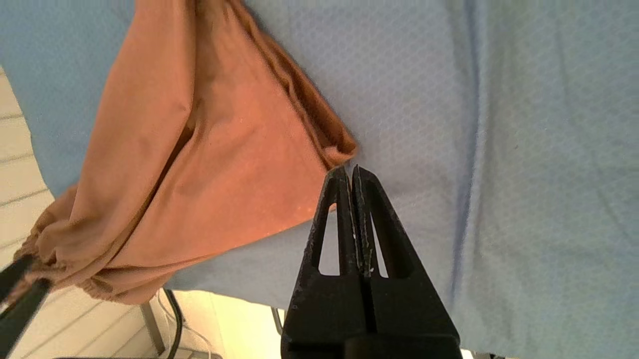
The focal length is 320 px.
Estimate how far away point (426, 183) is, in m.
0.28
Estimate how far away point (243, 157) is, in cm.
30.1
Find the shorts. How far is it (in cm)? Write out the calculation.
Position in the image: (200, 165)
Edges: (92, 134), (289, 227)
Apparent size = sqrt((289 - 92)**2 + (227 - 134)**2) = 218 px
True size ~ 22.3 cm
Distance = focal length * true size / apparent size = 320 * 22.3 / 218 = 32.7 cm
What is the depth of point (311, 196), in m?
0.28
